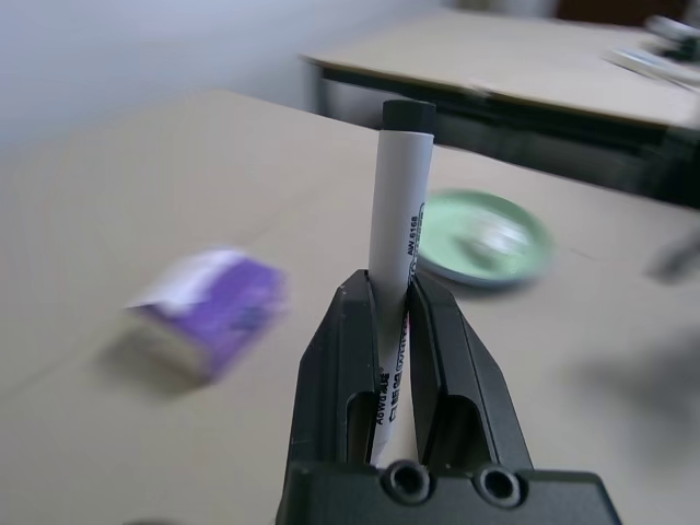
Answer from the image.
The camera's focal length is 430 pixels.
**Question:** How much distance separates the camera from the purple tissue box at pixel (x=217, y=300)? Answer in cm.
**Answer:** 42.1

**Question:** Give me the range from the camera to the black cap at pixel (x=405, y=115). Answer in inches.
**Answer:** 4.1

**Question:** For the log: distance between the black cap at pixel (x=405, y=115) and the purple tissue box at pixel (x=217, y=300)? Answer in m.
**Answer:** 0.355

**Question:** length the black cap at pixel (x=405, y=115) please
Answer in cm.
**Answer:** 1.3

